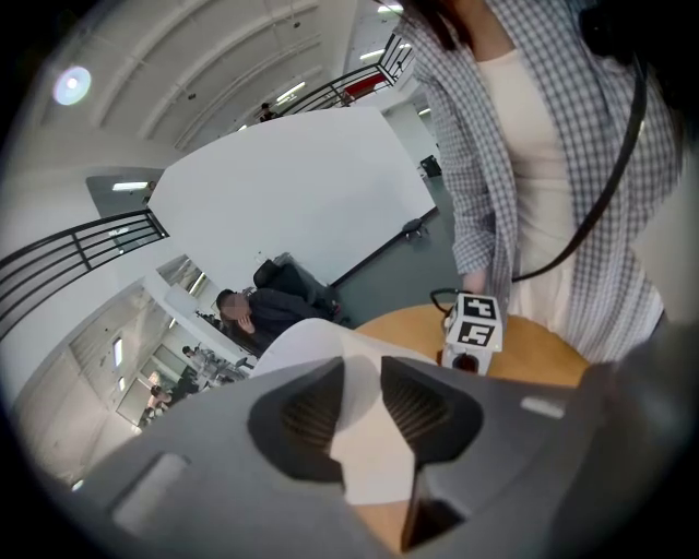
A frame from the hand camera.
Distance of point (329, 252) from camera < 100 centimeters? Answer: No
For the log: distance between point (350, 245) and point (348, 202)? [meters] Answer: 0.626 meters
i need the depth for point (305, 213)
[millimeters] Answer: 2150 millimeters
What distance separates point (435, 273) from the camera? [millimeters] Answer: 1655 millimeters
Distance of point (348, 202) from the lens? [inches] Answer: 86.8 inches
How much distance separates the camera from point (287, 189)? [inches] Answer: 78.1 inches
